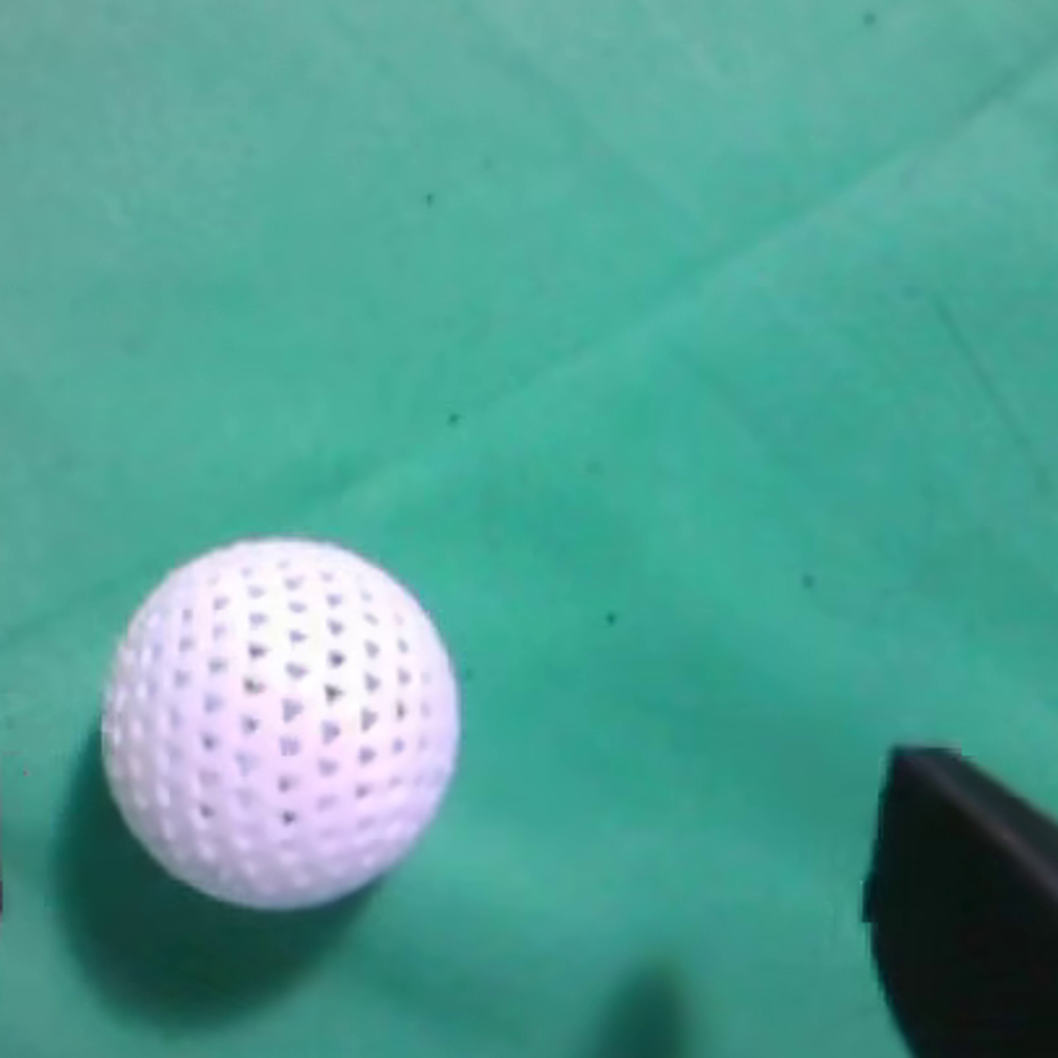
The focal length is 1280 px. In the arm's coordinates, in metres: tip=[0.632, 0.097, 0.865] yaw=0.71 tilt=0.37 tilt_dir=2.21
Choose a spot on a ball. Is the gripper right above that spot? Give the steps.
Ball: pixel (282, 723)
Going straight down, the gripper lands at: (427, 743)
Offset right in the picture ≈ -0.016 m
Offset up in the picture ≈ 0.009 m
Picture right, in the arm's axes = (cos(yaw), sin(yaw)) = (cos(0.71), sin(0.71)) = (0.758, 0.652)
Picture up, in the arm's axes = (-sin(yaw), cos(yaw)) = (-0.652, 0.758)
Move = offset right · picture right + offset up · picture up = -0.016 · (0.758, 0.652) + 0.009 · (-0.652, 0.758) = (-0.018, -0.004) m
Target = tip + move = (0.632, 0.097) + (-0.018, -0.004) = (0.614, 0.093) m
Length of the move = √((-0.018)² + (-0.004)²) = 0.018 m
Lined up (within 0.02 m)? 0.018 < 0.02, so yes
